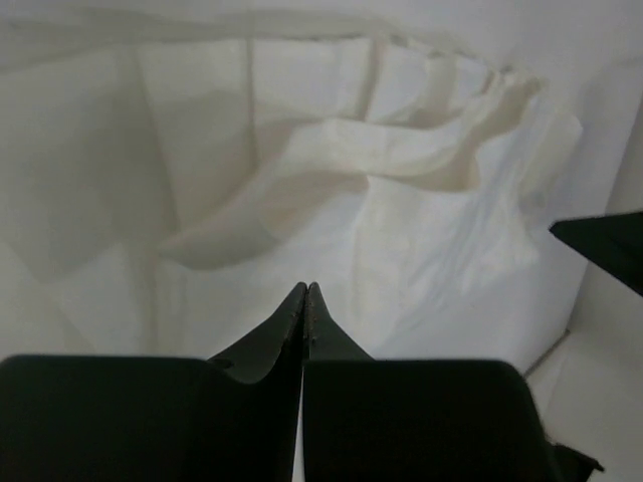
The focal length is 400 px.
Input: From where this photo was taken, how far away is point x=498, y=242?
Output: Point x=498, y=242 appears at a camera distance of 40.4 centimeters.
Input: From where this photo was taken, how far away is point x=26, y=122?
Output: The depth of point x=26, y=122 is 13.6 centimeters.
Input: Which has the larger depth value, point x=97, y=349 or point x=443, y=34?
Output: Out of point x=97, y=349 and point x=443, y=34, the one further from the camera is point x=443, y=34.
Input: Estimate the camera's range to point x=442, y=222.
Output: Point x=442, y=222 lies at roughly 31.2 centimeters from the camera.
